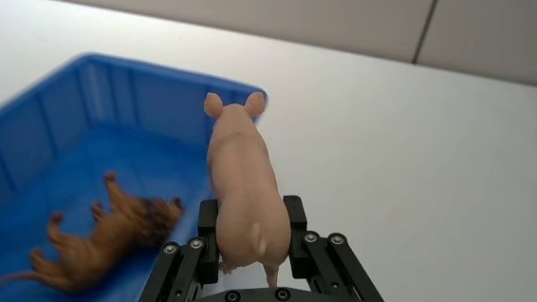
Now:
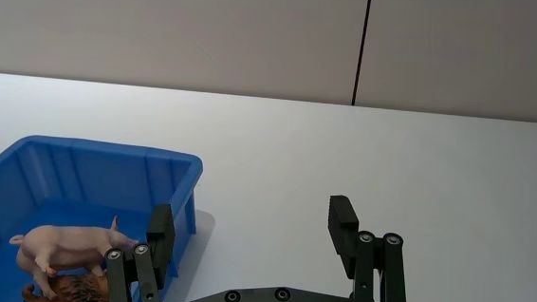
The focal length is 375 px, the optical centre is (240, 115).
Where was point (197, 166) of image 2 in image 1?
[262, 99]
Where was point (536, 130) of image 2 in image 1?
out of view
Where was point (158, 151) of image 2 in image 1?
[222, 80]
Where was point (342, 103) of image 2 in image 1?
[404, 60]
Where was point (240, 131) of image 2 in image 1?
[295, 77]
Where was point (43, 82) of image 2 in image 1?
[93, 10]
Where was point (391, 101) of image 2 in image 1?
[457, 63]
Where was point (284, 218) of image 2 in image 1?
[340, 166]
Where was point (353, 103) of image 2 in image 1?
[415, 60]
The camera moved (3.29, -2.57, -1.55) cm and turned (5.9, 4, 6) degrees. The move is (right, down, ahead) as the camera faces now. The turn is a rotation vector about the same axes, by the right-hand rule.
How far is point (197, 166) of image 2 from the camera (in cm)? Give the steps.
Same point in image 1: (262, 99)
Lens distortion: small
Without the rotation = (262, 99) rotated by (-5.9, -4, -6) degrees = (236, 137)
Parallax in x = 236 - 197 = 39 px
Pixels from centre = 236 - 240 = -4 px
Depth = (focal length * move right - pixels from centre * move ahead) / parallax = (375 * 3.29 - (-4) * (-1.55)) / 39 = (1233.75 - 6.2) / 39 = 1227.55 / 39 = 31.5 cm
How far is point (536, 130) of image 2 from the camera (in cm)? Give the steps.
Same point in image 1: out of view, so can't triangulate
Depth by eye ~ 49.8 cm
